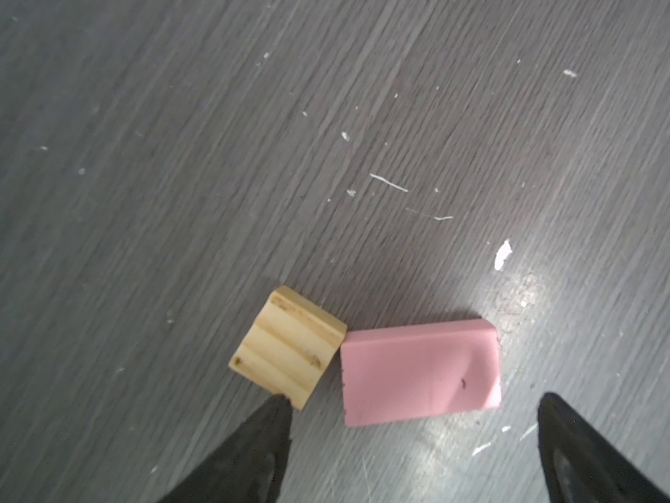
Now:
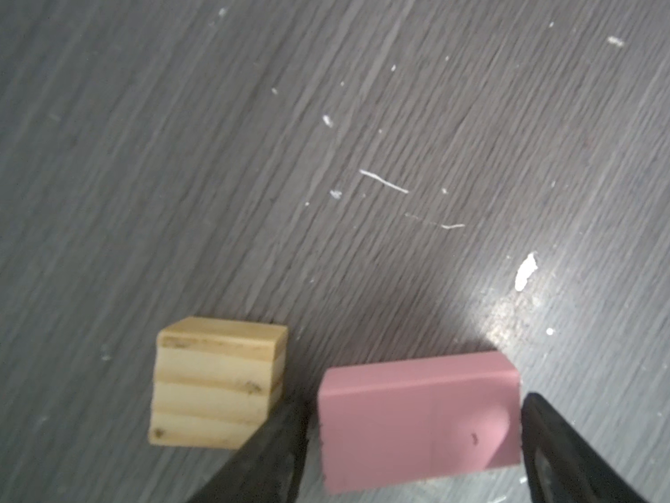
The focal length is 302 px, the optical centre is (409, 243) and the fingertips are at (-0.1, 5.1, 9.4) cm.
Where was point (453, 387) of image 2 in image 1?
[444, 340]
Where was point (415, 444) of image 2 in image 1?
[414, 386]
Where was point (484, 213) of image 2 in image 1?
[468, 208]
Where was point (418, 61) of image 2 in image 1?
[415, 90]
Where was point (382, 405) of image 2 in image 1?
[389, 354]
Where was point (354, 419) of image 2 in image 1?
[368, 365]
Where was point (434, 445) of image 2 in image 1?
[431, 388]
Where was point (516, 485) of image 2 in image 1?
[499, 433]
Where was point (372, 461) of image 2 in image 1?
[381, 399]
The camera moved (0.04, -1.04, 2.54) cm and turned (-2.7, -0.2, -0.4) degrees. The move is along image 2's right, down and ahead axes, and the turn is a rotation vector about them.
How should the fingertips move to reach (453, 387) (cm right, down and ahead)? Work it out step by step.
In image 1: (444, 340)
Lens distortion: small
Without the rotation = (444, 340) rotated by (2.7, 0.2, 0.4) degrees = (444, 325)
Disparity in y = 325 − 387 = -62 px
Pixels from centre = 325 − 243 = 82 px
Depth = (focal length × move down − pixels from centre × move ahead) / disparity = (302 × (-1.04) − 82 × 2.54) / (-62) = (-314.08 − 208.28) / (-62) = -522.36 / (-62) = 8.4 cm
Right of the camera ≈ 1.2 cm
Down from the camera ≈ 3.8 cm
From the fingertips = (right, down, depth) − fingertips = (1.2, 3.8, 8.4) − (-0.1, 5.1, 9.4) = (1.3, -1.3, -1.0) cm
Between the fingers? maybe
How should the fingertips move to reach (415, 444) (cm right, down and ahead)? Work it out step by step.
In image 1: (414, 386)
Lens distortion: small
Without the rotation = (414, 386) rotated by (2.7, 0.2, 0.4) degrees = (414, 369)
Disparity in y = 369 − 444 = -75 px
Pixels from centre = 369 − 243 = 126 px
Depth = (focal length × move down − pixels from centre × move ahead) / disparity = (302 × (-1.04) − 126 × 2.54) / (-75) = (-314.08 − 320.04) / (-75) = -634.12 / (-75) = 8.5 cm
Right of the camera ≈ 0.2 cm
Down from the camera ≈ 5.3 cm
From the fingertips = (right, down, depth) − fingertips = (0.2, 5.3, 8.5) − (-0.1, 5.1, 9.4) = (0.3, 0.2, -0.9) cm
Between the fingers? yes
